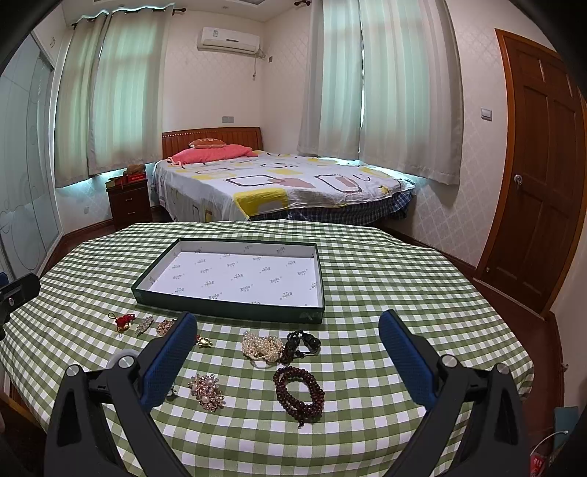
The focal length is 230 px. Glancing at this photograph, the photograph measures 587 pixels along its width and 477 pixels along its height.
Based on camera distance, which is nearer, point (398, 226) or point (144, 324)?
point (144, 324)

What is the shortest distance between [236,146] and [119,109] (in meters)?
1.507

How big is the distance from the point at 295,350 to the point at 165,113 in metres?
2.851

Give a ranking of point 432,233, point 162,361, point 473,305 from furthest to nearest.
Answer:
point 432,233 → point 473,305 → point 162,361

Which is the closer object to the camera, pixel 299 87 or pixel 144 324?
pixel 144 324

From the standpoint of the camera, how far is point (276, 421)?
190 millimetres

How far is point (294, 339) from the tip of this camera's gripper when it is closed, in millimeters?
185

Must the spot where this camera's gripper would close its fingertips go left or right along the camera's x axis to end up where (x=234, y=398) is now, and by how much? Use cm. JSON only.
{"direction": "left", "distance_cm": 6.0}

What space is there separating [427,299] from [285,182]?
784mm

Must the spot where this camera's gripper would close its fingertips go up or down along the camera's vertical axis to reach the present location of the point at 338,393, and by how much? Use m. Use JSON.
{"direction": "down", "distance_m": 0.131}

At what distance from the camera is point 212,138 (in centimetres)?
223.7

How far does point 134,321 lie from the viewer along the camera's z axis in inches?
11.99

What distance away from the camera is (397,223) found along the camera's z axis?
1733mm

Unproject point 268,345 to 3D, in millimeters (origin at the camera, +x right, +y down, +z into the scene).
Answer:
(-24, 124, 280)

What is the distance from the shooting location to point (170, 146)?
2169 mm

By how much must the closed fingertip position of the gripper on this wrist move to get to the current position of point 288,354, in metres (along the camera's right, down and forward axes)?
(0.002, 0.096, 0.142)

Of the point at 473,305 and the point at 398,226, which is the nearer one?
the point at 473,305

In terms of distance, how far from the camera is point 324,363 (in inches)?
10.48

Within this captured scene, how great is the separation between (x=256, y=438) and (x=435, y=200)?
1.819 meters

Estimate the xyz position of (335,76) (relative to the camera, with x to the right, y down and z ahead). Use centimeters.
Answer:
(46.9, -166.9, 162.5)

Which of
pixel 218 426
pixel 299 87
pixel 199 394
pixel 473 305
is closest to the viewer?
pixel 218 426

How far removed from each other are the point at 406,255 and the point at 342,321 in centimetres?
32.5

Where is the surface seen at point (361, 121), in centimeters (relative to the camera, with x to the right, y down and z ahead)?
(67.2, -116.4, 168.4)

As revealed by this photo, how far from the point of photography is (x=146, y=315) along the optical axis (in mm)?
323

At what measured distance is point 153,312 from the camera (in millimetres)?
329

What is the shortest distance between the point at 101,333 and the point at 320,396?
353 mm

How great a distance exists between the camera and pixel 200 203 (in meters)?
0.981
